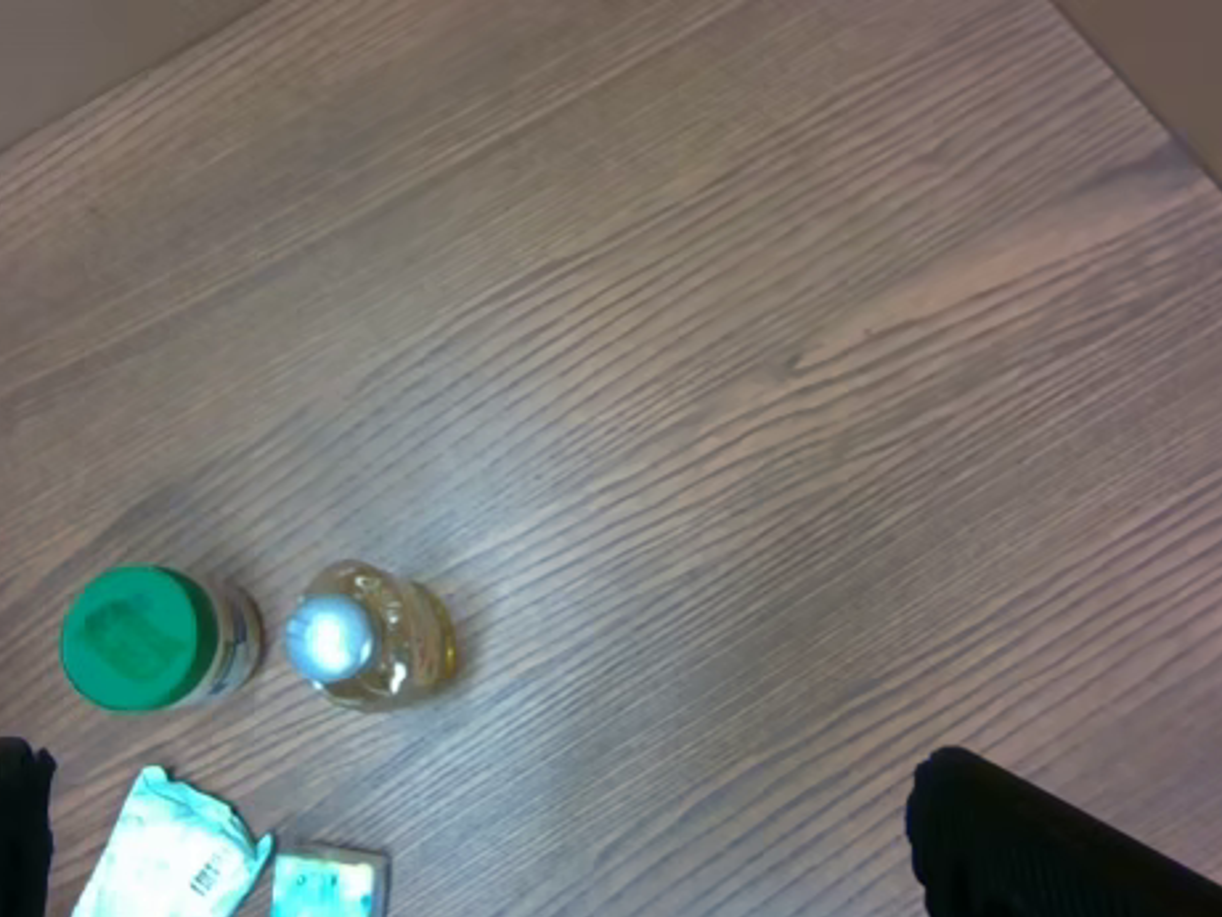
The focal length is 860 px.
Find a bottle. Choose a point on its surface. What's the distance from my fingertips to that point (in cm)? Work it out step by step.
Where the fingertips would meet: at (499, 789), depth: about 9.5 cm
Bottle: at (157, 637), depth: about 38.6 cm
Ahead = object depth - fingertip depth = 38.6 - 9.5 = 29.1 cm
Right of the fingertips: about -15.4 cm
Down from the fingertips: about 3.9 cm
Distance = sqrt(ahead^2 + right^2 + down^2) = sqrt(29.1^2 + (-15.4)^2 + 3.9^2) = 33.2 cm
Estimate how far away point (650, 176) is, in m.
0.503
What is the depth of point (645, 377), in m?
0.479
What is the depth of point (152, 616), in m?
0.388
